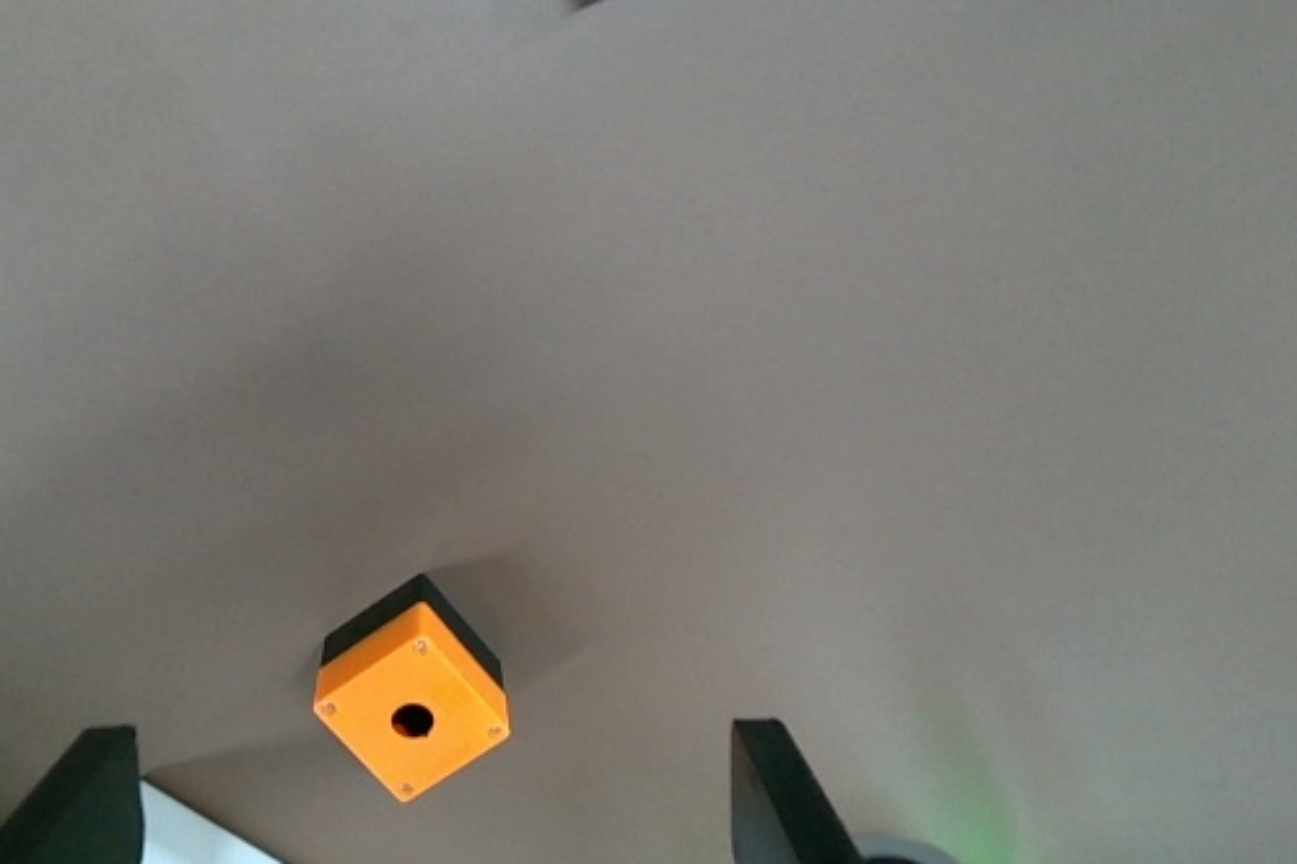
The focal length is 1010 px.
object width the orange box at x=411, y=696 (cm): 8.9
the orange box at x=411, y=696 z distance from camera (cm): 50.9
